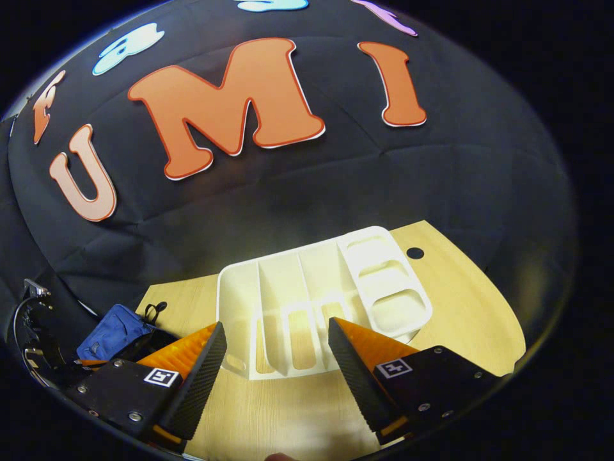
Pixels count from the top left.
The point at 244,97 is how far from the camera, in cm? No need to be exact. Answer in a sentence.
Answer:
Looking through the camera, the point at 244,97 is about 30 centimetres away.
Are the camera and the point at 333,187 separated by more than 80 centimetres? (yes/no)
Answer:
No.
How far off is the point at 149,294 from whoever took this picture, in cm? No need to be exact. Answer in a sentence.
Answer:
The point at 149,294 sits 59 centimetres from the camera.
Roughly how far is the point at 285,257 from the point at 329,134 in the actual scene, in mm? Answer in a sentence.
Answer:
The distance from the point at 285,257 to the point at 329,134 is 299 millimetres.
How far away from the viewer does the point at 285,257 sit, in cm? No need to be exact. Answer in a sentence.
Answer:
In camera coordinates, the point at 285,257 has a depth of 39 centimetres.
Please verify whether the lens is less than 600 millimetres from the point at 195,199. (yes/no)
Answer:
Yes.
